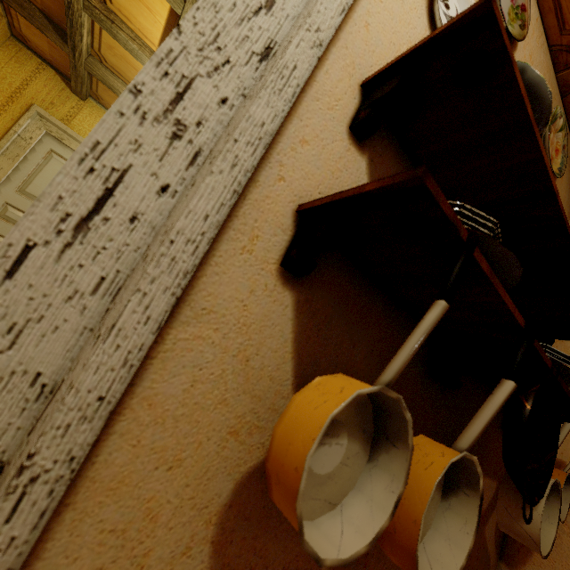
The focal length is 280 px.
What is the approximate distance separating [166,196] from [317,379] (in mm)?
383

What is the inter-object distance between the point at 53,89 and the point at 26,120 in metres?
0.56

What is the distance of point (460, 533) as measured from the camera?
25.7 inches

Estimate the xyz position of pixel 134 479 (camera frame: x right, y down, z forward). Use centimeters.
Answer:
(-24, 31, 46)

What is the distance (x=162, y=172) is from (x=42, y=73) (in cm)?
489

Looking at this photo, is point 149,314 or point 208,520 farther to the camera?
point 208,520

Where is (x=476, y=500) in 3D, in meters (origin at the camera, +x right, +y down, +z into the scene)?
(0.44, 0.50, 0.66)

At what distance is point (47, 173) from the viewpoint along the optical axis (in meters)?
3.68

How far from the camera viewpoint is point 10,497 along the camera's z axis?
0.33 metres

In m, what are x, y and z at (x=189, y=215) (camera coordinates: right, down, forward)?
(-0.14, -0.11, 0.43)

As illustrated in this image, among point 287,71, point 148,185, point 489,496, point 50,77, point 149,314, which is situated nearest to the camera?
point 149,314

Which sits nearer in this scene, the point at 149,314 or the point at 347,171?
the point at 149,314

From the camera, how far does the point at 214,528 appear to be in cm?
54

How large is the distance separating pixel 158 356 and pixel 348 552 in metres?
0.40

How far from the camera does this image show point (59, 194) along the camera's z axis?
383 millimetres

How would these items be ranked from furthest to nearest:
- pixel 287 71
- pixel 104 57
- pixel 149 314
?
1. pixel 104 57
2. pixel 287 71
3. pixel 149 314

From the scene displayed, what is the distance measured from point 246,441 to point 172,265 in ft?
1.25

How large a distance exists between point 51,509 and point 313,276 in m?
0.55

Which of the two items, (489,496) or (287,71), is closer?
(287,71)

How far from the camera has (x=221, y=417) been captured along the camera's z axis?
1.76 feet

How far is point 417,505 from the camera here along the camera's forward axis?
53 centimetres

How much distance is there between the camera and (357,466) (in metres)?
0.52

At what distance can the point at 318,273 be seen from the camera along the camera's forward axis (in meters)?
0.66
